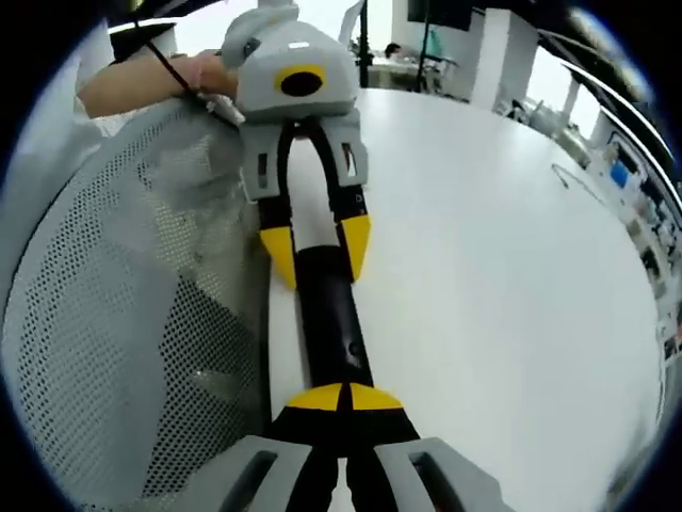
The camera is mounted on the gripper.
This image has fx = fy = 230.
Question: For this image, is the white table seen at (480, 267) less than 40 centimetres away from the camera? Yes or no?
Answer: yes

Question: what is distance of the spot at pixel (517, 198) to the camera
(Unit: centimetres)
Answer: approx. 24.8 centimetres

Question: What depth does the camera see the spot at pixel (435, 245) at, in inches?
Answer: approx. 7.8 inches

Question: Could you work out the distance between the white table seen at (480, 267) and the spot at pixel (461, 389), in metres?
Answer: approx. 0.115 metres

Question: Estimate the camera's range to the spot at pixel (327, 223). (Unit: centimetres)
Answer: approx. 20.8 centimetres

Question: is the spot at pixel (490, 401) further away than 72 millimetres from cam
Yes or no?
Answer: yes

